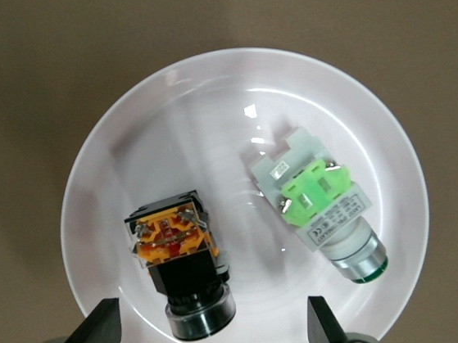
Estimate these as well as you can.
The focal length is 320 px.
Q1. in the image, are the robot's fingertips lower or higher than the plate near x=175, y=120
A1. Lower.

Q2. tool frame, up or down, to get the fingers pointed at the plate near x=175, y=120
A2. Up.

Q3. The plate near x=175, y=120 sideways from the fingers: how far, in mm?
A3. 18 millimetres left.

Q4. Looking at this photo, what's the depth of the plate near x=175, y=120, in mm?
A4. 158 millimetres.

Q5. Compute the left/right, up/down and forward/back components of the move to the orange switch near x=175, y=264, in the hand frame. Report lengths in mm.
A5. 17 millimetres left, 25 millimetres up, 11 millimetres back.

